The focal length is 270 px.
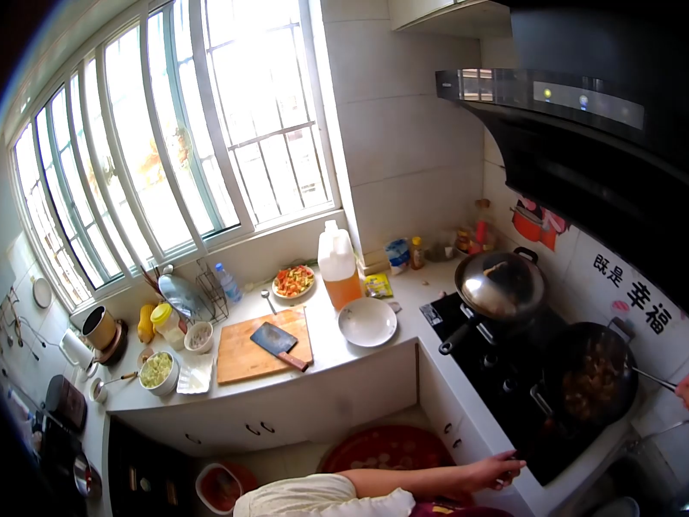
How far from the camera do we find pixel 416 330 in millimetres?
854

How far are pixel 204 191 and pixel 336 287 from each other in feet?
2.395

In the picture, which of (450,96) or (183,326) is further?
(183,326)

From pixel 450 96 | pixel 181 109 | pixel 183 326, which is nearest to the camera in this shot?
pixel 450 96

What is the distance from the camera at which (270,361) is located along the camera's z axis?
86.2 cm

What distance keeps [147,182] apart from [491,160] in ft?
5.104

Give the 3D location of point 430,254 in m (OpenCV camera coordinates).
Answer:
(0.367, -0.016, 1.095)

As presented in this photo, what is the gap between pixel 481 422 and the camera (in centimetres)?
54.7

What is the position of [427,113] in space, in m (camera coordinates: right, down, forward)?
(0.285, -0.528, 0.825)

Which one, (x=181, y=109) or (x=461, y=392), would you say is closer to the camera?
(x=461, y=392)

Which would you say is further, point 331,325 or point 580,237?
point 331,325

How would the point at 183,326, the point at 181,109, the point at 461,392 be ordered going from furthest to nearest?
the point at 183,326
the point at 181,109
the point at 461,392

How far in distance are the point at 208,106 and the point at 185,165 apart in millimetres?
272

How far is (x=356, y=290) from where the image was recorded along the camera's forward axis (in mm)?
1010

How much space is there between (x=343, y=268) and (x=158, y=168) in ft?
3.026

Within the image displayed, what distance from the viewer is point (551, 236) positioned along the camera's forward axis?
734 mm

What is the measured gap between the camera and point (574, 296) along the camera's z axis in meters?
0.656

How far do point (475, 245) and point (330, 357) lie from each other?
0.720 meters

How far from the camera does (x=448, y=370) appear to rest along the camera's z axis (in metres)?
0.720

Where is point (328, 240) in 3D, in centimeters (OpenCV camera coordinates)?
(-5.6, -6.0, 90.8)

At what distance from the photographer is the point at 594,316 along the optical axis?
0.564m

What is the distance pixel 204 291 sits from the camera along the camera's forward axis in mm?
1068

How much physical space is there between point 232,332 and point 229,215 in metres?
0.534
